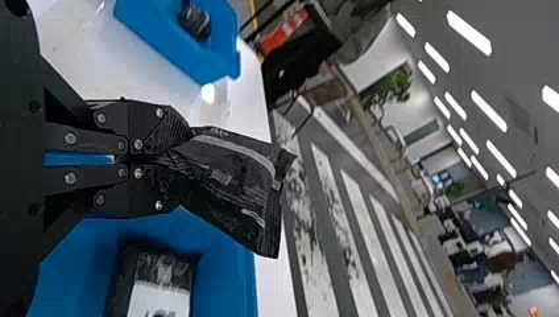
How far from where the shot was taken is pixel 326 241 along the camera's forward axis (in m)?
2.43

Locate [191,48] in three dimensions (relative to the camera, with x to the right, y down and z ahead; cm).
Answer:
(-15.5, -18.3, 48.0)

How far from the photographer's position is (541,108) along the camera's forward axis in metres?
4.23

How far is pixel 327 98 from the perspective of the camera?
2.73 metres

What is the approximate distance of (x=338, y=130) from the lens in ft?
17.16

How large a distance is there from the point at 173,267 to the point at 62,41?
30.8cm

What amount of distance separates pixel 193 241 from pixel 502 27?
16.404 ft

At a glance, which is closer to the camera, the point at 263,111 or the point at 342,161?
the point at 263,111

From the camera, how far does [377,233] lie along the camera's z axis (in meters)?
3.82

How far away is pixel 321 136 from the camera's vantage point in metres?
4.04

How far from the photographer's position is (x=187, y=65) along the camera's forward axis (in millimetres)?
510

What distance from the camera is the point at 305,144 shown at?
3282 millimetres

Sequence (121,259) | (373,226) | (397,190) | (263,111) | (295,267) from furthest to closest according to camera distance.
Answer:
(397,190) → (373,226) → (295,267) → (263,111) → (121,259)

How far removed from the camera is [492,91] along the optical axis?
5.49 m

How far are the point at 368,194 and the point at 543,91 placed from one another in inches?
105.69

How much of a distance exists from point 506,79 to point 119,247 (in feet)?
19.49

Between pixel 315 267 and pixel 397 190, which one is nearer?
pixel 315 267

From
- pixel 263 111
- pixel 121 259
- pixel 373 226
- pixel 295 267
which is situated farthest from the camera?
pixel 373 226

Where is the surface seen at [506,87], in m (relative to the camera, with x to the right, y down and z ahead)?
(3.778, -1.175, 4.808)

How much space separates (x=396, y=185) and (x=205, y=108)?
702.1cm

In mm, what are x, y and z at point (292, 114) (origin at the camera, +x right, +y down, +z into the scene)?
(96, -516, 3453)

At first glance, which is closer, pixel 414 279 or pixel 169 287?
pixel 169 287

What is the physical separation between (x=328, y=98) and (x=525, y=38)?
2.84 metres
